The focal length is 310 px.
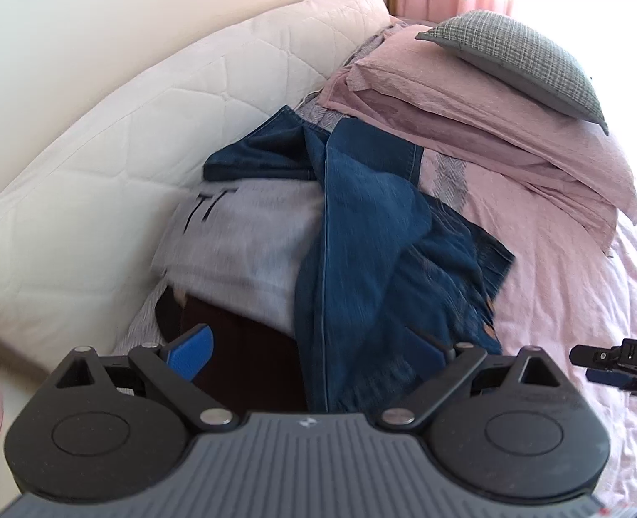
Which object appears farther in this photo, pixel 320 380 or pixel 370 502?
pixel 320 380

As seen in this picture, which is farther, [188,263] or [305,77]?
[305,77]

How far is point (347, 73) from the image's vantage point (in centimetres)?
59.7

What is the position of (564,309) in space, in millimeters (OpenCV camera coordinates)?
(395, 82, 378)

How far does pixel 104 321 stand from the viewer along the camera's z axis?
1.184 feet

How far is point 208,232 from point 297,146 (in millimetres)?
195

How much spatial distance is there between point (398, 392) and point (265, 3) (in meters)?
0.757

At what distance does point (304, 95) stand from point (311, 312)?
0.522 metres

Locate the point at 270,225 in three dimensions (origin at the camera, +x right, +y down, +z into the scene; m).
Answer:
(-0.049, -0.034, 0.312)

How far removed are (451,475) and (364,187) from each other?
0.302 metres

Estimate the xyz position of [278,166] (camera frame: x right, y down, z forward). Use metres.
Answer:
(-0.054, -0.128, 0.413)

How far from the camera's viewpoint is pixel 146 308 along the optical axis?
1.258ft

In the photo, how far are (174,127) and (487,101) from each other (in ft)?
1.895

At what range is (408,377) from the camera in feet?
0.845

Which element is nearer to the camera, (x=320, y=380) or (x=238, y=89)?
(x=320, y=380)

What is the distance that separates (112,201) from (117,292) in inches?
5.00

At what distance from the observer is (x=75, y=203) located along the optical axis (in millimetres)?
304

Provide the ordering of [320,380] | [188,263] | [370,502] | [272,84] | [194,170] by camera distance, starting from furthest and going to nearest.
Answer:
[272,84] > [194,170] > [188,263] > [320,380] > [370,502]

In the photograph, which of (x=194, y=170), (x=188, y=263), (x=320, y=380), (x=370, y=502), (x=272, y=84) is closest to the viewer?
(x=370, y=502)

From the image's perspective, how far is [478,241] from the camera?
0.429 meters

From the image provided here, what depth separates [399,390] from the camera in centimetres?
25.6

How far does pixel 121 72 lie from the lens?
1.150 feet

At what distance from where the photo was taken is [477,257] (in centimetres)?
41.8
